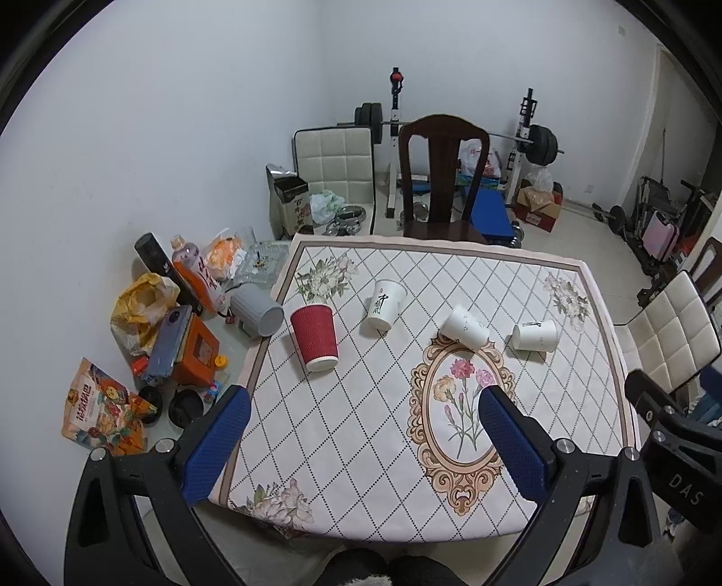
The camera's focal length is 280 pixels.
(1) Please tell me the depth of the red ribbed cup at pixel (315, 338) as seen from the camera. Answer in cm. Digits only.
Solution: 49.6
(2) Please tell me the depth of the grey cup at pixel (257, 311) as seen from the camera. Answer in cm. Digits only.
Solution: 53.0
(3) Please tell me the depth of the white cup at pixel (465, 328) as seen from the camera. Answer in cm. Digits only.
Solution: 50.2
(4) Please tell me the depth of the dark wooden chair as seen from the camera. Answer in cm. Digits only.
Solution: 116.1
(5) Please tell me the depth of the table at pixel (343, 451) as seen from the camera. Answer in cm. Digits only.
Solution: 43.1
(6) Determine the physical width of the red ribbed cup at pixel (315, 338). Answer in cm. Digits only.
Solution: 8.1
